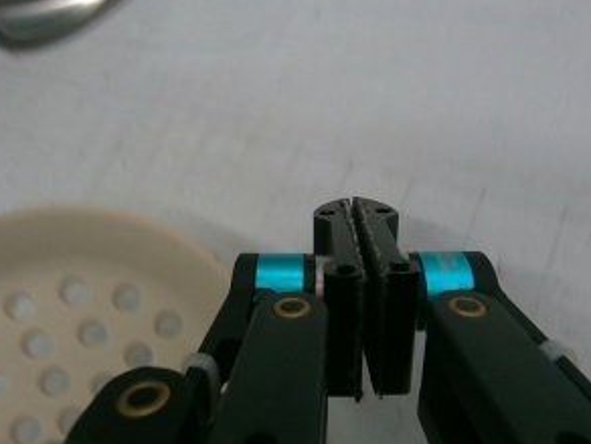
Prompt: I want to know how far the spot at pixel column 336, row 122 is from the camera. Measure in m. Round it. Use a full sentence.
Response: The camera is separated from the spot at pixel column 336, row 122 by 0.14 meters.

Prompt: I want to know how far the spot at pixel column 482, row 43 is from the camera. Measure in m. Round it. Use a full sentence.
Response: The camera is separated from the spot at pixel column 482, row 43 by 0.13 meters.

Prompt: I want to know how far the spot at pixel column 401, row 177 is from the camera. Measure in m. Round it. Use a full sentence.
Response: The camera is separated from the spot at pixel column 401, row 177 by 0.13 meters.

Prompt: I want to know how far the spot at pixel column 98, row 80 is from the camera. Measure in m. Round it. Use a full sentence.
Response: The camera is separated from the spot at pixel column 98, row 80 by 0.20 meters.

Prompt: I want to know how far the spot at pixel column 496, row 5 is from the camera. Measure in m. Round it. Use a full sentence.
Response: The camera is separated from the spot at pixel column 496, row 5 by 0.14 meters.

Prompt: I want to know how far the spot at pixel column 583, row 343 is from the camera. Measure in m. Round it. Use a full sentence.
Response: The camera is separated from the spot at pixel column 583, row 343 by 0.10 meters.

